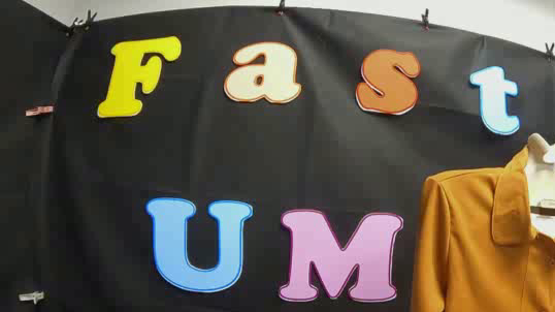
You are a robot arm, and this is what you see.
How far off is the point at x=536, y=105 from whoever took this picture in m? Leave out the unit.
0.973
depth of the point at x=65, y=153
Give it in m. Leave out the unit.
0.977
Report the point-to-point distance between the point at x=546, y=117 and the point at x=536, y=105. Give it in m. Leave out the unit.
0.063
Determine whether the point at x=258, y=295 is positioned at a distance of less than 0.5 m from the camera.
nope
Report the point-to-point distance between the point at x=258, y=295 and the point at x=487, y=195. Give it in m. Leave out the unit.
0.730
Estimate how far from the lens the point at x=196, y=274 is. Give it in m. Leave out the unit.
0.924
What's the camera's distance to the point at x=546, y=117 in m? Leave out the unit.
0.964
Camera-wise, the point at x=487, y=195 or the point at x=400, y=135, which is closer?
point at x=487, y=195
